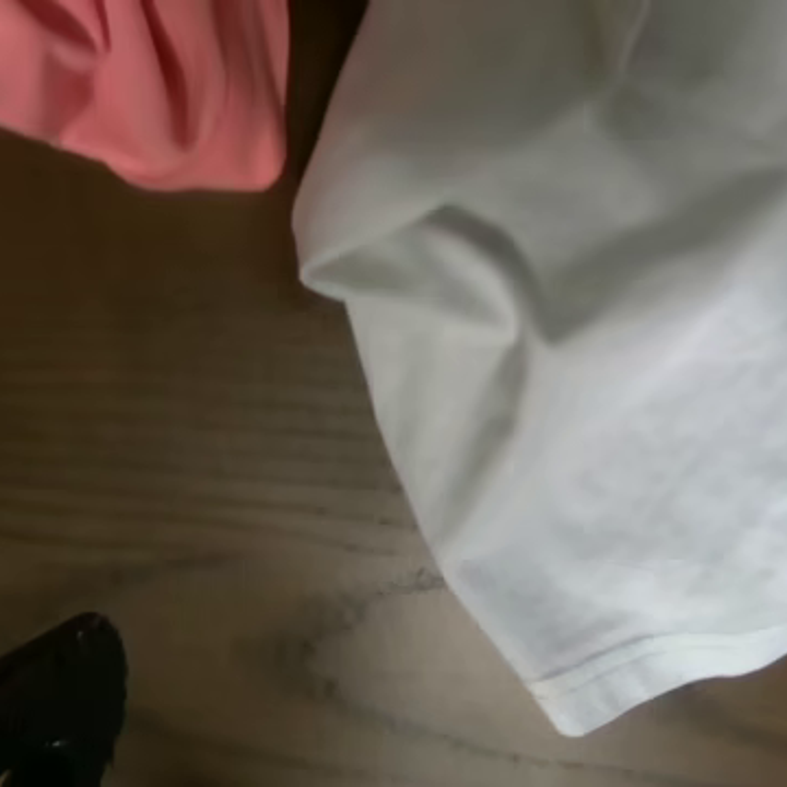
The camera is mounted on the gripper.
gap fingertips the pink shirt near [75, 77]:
13.2 centimetres
